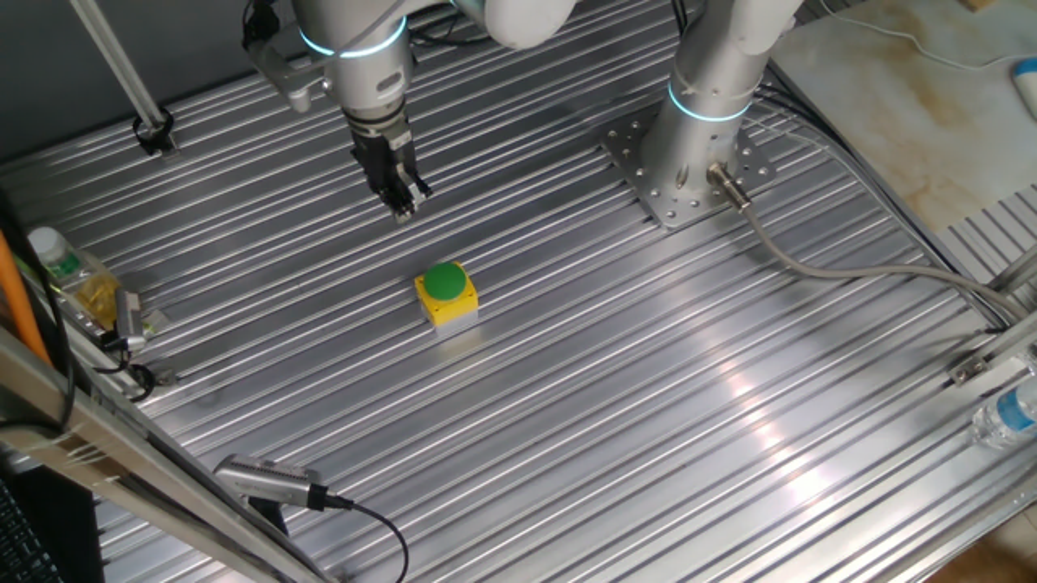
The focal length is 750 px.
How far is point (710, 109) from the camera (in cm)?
106.5
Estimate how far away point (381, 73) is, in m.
0.72
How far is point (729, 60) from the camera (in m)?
0.98
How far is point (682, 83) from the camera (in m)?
1.06
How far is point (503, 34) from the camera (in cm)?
63.6
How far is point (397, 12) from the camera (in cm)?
68.8
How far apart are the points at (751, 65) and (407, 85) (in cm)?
49.3
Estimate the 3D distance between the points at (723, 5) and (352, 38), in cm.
48.6
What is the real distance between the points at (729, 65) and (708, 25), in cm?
6.2
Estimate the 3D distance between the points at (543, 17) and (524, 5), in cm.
3.0
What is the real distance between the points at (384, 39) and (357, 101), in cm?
7.6
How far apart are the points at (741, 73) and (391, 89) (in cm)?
50.9
